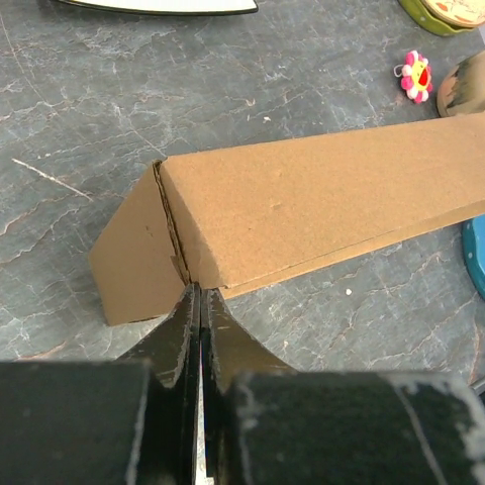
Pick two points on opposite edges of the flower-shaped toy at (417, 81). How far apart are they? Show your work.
Actual size: about 6.6 cm
Edge pixels: (417, 52), (417, 102)
Size in pixels = 102 - 52 = 50 px
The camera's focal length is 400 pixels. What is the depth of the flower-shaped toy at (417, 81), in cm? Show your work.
Depth = focal length * actual size / size in pixels = 400 * 6.6 / 50 = 52.8 cm
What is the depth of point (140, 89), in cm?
36.9
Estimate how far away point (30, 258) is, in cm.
29.8
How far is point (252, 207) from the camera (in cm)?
15.7
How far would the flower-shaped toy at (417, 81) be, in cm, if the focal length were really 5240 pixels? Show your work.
Depth = focal length * actual size / size in pixels = 5240 * 6.6 / 50 = 691.7 cm
